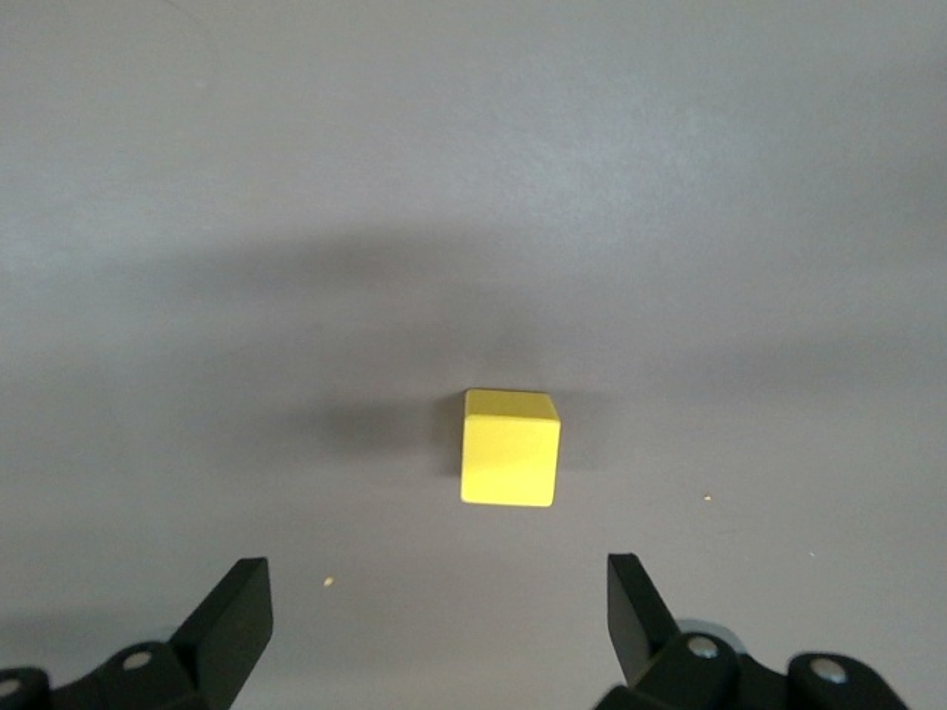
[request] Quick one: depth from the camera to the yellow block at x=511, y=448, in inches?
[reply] 12.0 inches
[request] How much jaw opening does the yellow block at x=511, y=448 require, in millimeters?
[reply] 52 millimeters
